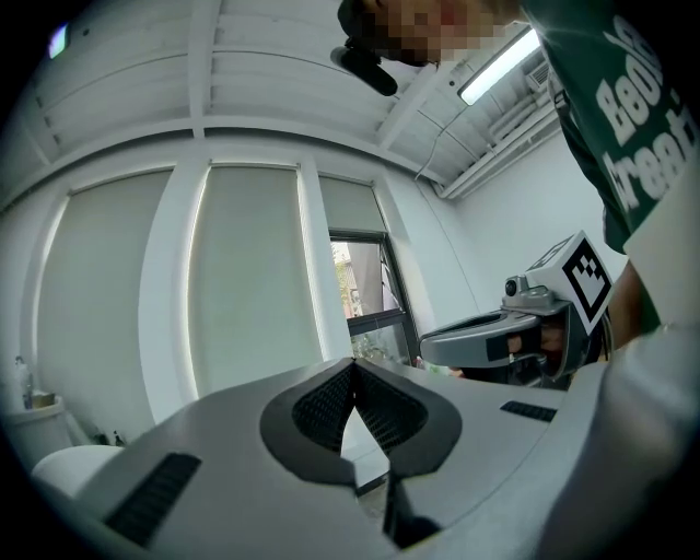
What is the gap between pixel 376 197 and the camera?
1633 millimetres

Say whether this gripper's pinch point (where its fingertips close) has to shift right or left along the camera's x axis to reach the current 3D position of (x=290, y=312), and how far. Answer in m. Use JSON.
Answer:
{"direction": "left", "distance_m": 0.367}

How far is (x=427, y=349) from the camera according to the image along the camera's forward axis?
13.4 centimetres

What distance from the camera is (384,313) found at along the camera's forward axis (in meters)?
1.32

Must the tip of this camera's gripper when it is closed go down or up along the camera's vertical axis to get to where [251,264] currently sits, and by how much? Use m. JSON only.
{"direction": "up", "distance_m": 0.150}

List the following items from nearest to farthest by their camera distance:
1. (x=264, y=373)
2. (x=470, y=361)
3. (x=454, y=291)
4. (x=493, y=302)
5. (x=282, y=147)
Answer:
(x=470, y=361), (x=264, y=373), (x=282, y=147), (x=454, y=291), (x=493, y=302)

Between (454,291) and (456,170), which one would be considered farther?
(456,170)

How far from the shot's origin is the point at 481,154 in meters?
1.63

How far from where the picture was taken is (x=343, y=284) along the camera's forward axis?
147.6 cm

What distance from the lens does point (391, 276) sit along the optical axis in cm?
151.8

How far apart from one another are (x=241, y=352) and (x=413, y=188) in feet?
7.27

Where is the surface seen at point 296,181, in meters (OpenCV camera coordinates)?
(-0.460, -0.845, 1.248)

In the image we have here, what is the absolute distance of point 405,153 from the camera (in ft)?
5.18

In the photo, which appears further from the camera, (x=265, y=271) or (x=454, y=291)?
(x=454, y=291)

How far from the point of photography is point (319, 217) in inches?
39.88

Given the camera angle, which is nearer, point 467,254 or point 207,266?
point 207,266

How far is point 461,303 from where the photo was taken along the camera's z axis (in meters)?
1.45

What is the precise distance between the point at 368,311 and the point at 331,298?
731 mm

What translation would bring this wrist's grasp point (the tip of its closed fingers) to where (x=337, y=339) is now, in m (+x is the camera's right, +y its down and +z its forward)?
(-0.078, 0.258, 0.719)

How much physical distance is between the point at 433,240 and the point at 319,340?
141.2cm

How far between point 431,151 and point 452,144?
0.989ft

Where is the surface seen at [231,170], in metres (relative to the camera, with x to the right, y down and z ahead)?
(-0.961, -0.886, 1.010)

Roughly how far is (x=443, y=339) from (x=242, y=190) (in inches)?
56.77

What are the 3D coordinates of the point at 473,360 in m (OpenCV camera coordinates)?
(0.095, 0.063, 0.104)

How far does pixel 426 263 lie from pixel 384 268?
405mm

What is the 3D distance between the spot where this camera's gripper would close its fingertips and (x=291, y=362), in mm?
919

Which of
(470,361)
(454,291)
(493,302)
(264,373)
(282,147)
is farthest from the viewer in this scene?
(493,302)
